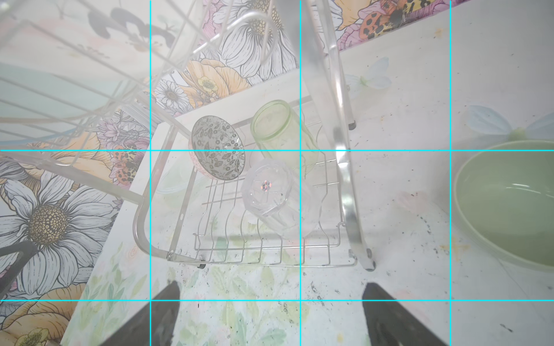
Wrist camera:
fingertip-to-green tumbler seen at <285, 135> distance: 19.0 cm
